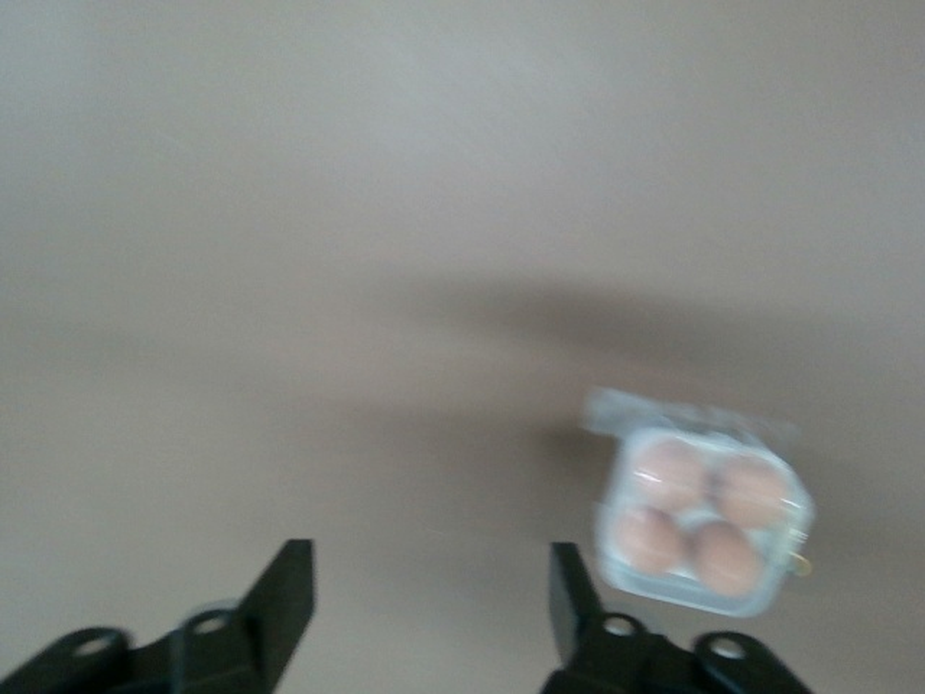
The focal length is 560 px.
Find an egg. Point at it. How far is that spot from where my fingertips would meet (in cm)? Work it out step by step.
Where the fingertips would meet: pixel (431, 565), depth: about 16.4 cm
Egg: pixel (727, 563), depth: about 33.3 cm
Ahead = object depth - fingertip depth = 33.3 - 16.4 = 16.9 cm
Right of the fingertips: about 16.7 cm
Down from the fingertips: about 6.4 cm
Straight-line distance = sqrt(ahead^2 + right^2 + down^2) = sqrt(16.9^2 + 16.7^2 + 6.4^2) = 24.6 cm
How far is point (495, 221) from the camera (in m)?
0.34
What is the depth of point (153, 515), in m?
0.43
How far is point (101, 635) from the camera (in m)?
0.10
